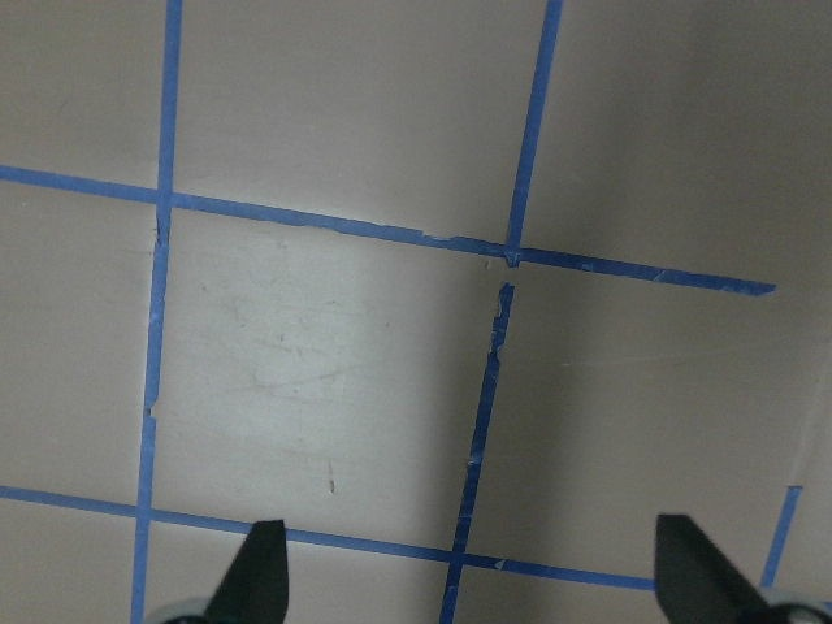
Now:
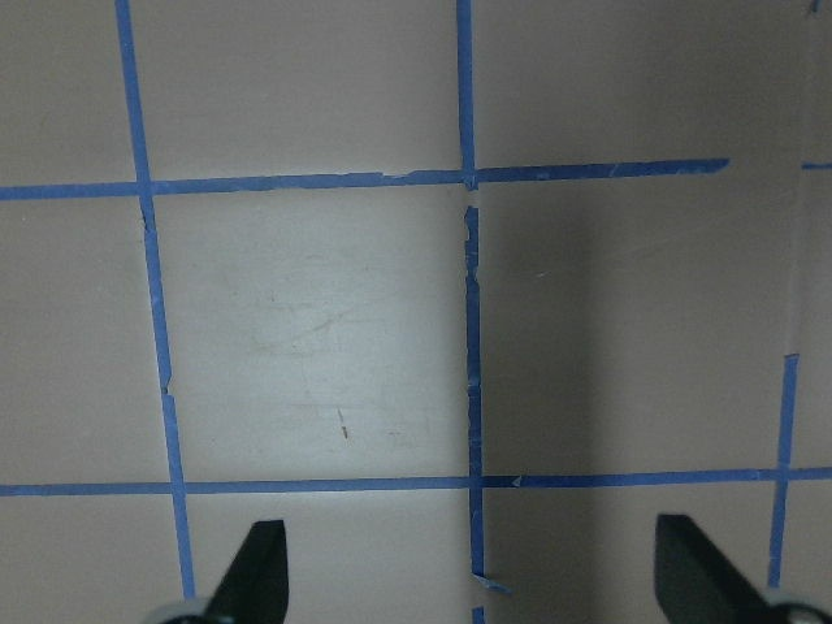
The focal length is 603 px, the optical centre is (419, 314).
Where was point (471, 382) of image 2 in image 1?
[472, 459]
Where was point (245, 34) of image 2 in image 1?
[305, 57]
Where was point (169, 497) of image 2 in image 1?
[133, 521]
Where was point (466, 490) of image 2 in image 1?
[445, 565]
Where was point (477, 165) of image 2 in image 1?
[523, 243]
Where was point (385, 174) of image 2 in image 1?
[426, 234]
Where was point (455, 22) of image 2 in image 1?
[531, 92]
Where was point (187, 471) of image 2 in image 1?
[157, 497]
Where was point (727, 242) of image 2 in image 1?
[757, 366]
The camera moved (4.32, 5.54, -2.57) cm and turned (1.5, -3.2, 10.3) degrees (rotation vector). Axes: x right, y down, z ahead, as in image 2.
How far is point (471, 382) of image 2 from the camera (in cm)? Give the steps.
Same point in image 1: (472, 459)
Lens distortion: small
With the camera's turn undone = (472, 459) rotated by (-1.5, 3.2, -10.3) degrees = (533, 462)
Parallax in y = 462 - 382 = 80 px
Pixels from centre = 462 - 314 = 148 px
Depth = (focal length * move down - pixels from centre * move ahead) / parallax = (603 * 5.54 - 148 * (-2.57)) / 80 = (3340.62 - (-380.36)) / 80 = 3720.98 / 80 = 46.5 cm
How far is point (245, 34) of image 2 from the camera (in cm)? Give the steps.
Same point in image 1: (305, 57)
Lens distortion: small
With the camera's turn undone = (305, 57) rotated by (-1.5, 3.2, -10.3) degrees = (299, 99)
Parallax in y = 99 - 34 = 65 px
Pixels from centre = 99 - 314 = -215 px
Depth = (focal length * move down - pixels from centre * move ahead) / parallax = (603 * 5.54 - (-215) * (-2.57)) / 65 = (3340.62 - 552.55) / 65 = 2788.07 / 65 = 42.9 cm
